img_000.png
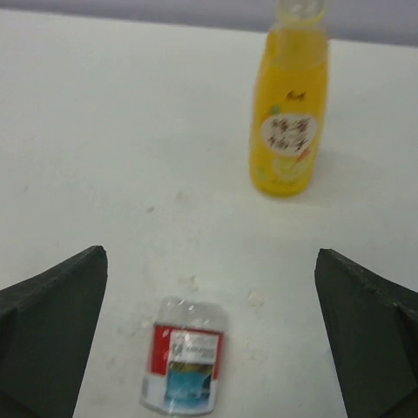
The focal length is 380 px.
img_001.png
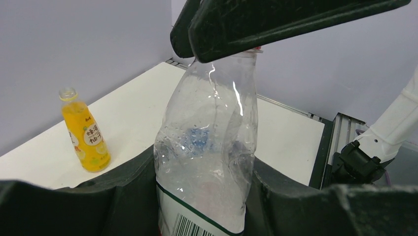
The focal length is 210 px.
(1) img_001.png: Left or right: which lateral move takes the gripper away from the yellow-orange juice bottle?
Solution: Right.
